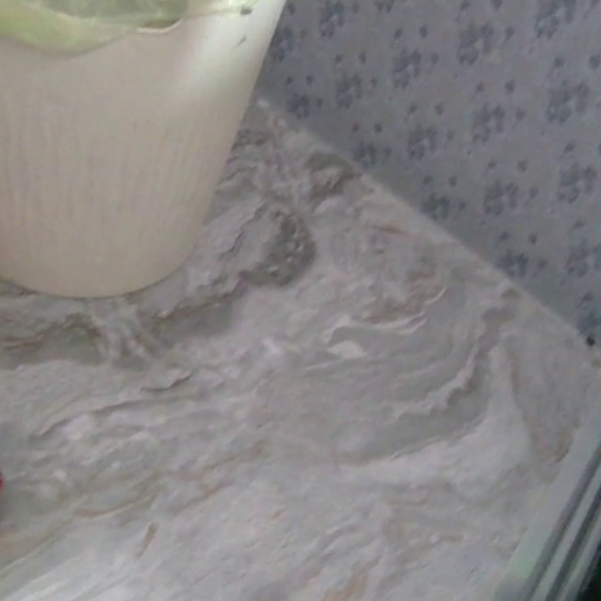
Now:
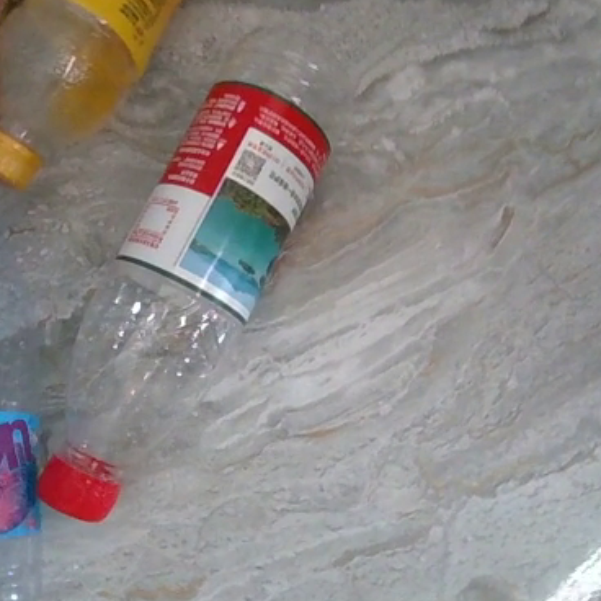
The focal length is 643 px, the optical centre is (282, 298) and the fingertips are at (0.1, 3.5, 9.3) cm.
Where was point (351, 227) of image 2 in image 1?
[20, 545]
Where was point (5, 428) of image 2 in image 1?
out of view
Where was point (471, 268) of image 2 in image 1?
[119, 576]
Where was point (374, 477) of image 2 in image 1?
out of view
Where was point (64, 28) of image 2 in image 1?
out of view
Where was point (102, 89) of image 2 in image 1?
out of view
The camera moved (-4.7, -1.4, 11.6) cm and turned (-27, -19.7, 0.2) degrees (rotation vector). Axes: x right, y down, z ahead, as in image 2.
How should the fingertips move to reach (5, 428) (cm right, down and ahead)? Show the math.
Same point in image 1: out of view, so can't triangulate
Depth by eye ≈ 24.9 cm
Right of the camera = (x − centre x) × depth / focal length = (5 − 282) × 24.9 / 643 = -10.7 cm
Down from the camera = (y − centre y) × depth / focal length = (428 − 298) × 24.9 / 643 = 5.0 cm
Offset = (right, down, depth) − fingertips = (-10.7, 5.0, 24.9) − (0.1, 3.5, 9.3) = (-10.8, 1.5, 15.6) cm
Between the fingers? no
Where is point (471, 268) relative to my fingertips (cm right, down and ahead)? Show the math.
Same point in image 1: (119, 576)
Lens distortion: small
With the camera's turn undone = (119, 576) rotated by (27, 19.7, -0.2) degrees = (352, 252)
Parallax in x = 352 − 471 = -119 px
Pixels from centre = 352 − 282 = 70 px
Depth = (focal length × move right − pixels from centre × move ahead) / parallax = (643 × (-4.7) − 70 × 11.6) / (-119) = (-3022.1 − 812) / (-119) = -3834.1 / (-119) = 32.2 cm
Right of the camera = (x − centre x) × depth / focal length = (471 − 282) × 32.2 / 643 = 9.5 cm
Down from the camera = (y − centre y) × depth / focal length = (268 − 298) × 32.2 / 643 = -1.5 cm
Offset = (right, down, depth) − fingertips = (9.5, -1.5, 32.2) − (0.1, 3.5, 9.3) = (9.4, -5.0, 22.9) cm
Between the fingers? no
